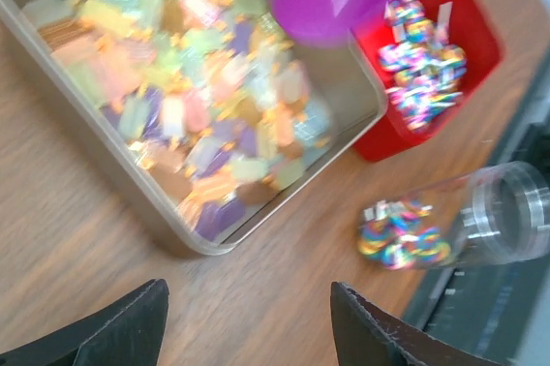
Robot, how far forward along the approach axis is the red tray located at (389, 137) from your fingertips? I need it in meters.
0.176 meters

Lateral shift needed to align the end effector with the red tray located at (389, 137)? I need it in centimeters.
right by 10.7 centimeters

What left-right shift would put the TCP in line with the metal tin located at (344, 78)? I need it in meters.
right by 0.067 meters

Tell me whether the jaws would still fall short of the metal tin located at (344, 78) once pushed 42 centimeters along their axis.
no

